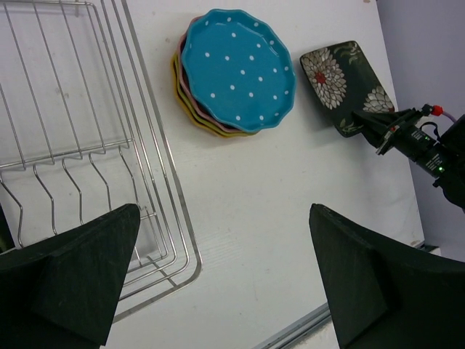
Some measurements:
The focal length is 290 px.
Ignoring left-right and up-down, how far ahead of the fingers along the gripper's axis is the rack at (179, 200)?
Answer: 6.7 inches
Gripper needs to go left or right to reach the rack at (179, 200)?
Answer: left
